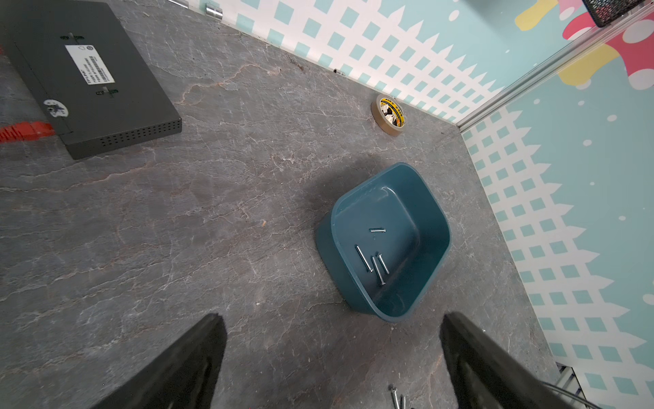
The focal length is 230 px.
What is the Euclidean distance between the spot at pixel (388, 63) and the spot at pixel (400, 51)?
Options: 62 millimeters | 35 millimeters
35 millimeters

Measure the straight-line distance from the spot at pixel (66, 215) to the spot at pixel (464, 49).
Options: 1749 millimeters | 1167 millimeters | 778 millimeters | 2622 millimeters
778 millimeters

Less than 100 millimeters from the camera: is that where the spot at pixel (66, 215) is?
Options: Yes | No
No

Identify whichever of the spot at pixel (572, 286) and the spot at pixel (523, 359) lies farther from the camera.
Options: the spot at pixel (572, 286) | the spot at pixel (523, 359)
the spot at pixel (572, 286)

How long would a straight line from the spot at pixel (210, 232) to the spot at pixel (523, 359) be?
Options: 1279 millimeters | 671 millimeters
671 millimeters

